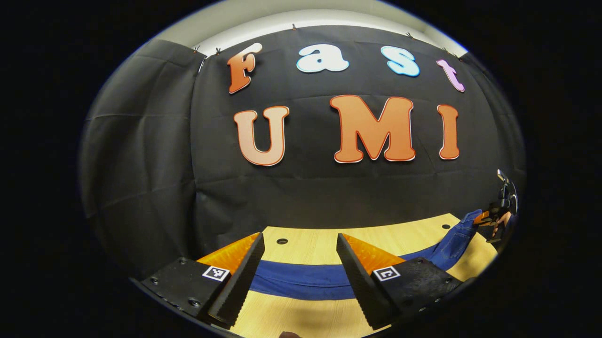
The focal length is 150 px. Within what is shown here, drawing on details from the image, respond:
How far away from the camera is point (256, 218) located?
2.515ft

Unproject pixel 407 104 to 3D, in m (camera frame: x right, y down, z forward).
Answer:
(0.440, -0.318, 0.447)

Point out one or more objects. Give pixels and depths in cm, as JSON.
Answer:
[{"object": "black cloth wall", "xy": [305, 187], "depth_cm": 66.7}, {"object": "wooden table", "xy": [310, 246], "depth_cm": 57.1}]

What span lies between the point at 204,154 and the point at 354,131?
737 millimetres

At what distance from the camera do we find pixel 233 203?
738 millimetres

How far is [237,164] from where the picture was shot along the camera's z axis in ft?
2.287

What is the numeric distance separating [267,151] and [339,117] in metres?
0.355

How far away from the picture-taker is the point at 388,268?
0.212ft

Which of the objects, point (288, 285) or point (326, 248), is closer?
point (288, 285)

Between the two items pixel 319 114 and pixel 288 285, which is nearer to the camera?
pixel 288 285

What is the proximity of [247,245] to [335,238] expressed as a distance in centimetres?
60.4

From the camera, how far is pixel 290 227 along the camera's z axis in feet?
2.464

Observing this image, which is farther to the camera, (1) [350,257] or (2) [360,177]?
(2) [360,177]

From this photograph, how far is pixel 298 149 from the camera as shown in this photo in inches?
24.84

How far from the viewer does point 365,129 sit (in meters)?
0.534

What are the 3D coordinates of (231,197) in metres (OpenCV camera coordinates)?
(-0.368, 0.154, 0.729)

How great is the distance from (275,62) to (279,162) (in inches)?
22.60

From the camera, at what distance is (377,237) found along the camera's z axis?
1.835 feet
